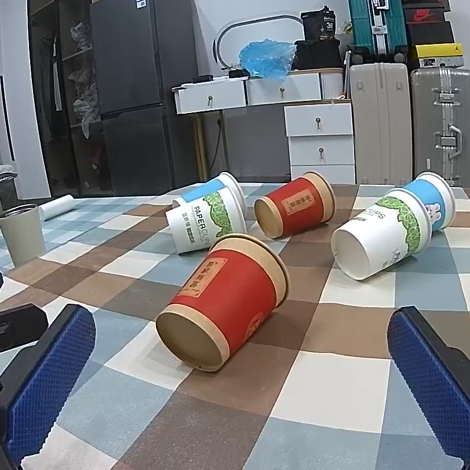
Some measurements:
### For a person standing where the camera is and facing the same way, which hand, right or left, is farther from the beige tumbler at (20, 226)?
right

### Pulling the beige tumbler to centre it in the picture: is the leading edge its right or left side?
right

